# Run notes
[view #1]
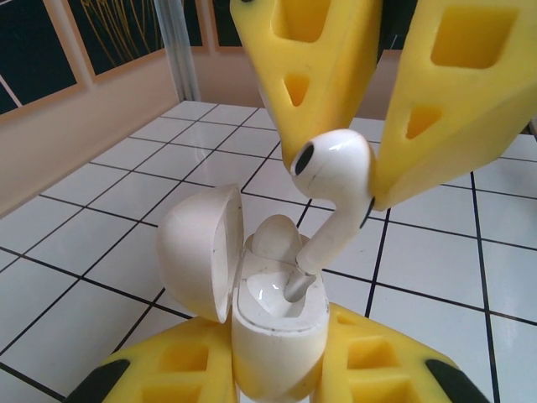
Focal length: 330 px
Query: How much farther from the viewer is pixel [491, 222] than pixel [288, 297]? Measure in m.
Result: 0.318m
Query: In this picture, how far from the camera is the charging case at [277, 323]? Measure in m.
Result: 0.064m
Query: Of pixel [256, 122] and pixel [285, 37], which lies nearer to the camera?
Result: pixel [285, 37]
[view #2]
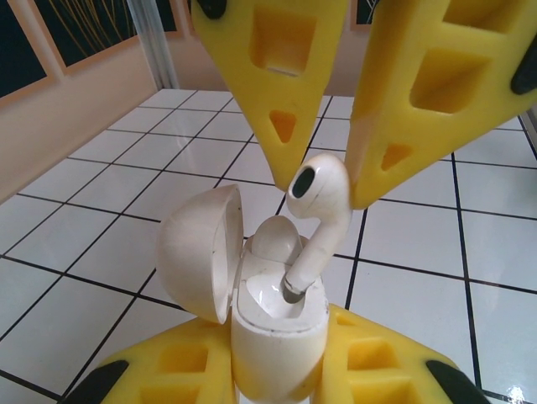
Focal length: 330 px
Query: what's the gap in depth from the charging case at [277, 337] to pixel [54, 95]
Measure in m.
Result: 0.513m
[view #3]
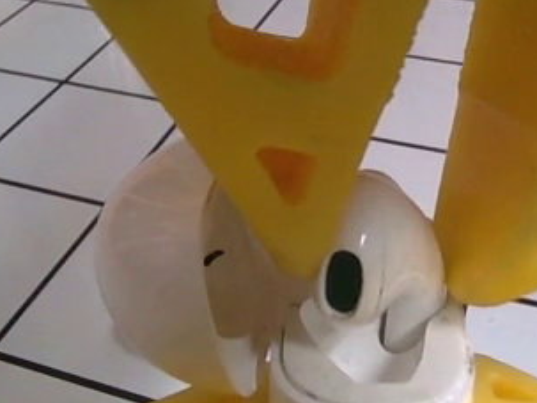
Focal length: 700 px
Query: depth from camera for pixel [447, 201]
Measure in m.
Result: 0.077m
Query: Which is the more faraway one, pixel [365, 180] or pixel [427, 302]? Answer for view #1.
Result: pixel [427, 302]
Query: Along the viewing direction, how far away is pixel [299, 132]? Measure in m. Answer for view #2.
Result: 0.063m
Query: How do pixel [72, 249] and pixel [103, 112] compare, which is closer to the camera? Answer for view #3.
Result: pixel [72, 249]
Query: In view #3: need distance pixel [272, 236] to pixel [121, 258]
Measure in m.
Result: 0.016m
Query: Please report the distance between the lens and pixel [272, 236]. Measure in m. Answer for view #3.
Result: 0.064m
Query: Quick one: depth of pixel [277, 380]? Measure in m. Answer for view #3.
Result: 0.068m
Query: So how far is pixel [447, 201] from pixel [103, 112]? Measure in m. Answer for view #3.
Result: 0.418m
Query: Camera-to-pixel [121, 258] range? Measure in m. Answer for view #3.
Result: 0.071m
